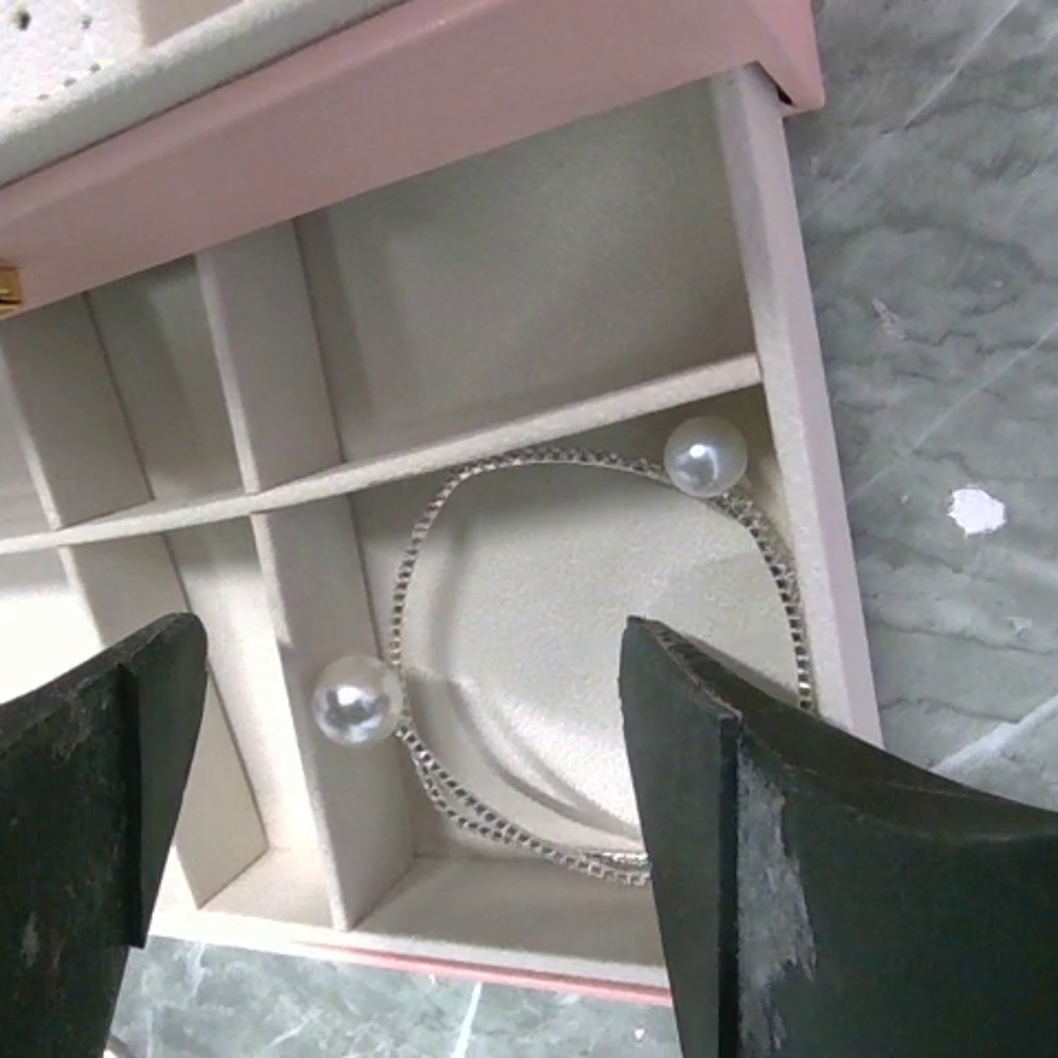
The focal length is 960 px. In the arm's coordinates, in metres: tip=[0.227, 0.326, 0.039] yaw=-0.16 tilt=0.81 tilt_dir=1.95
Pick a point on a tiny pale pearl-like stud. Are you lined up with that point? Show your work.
Tiny pale pearl-like stud: at (355, 688)
Going straight down, the gripper lands at: (478, 607)
Gap right in the picture ~ -0.014 m
Gap up in the picture ~ -0.011 m
Picture right, in the arm's axes = (cos(yaw), sin(yaw)) = (cos(-0.16), sin(-0.16)) = (0.987, -0.159)
Picture up, in the arm's axes = (-sin(yaw), cos(yaw)) = (0.159, 0.987)
Move = gap right * picture right + gap up * picture up = -0.014 * (0.987, -0.159) + (-0.011) * (0.159, 0.987) = (-0.016, -0.009) m
Target = tip + move = (0.227, 0.326) + (-0.016, -0.009) = (0.211, 0.317) m
Distance to move = sqrt((-0.016)**2 + (-0.009)**2) = 0.018 m
Lined up (within 0.02 m)? 0.018 < 0.02, so yes
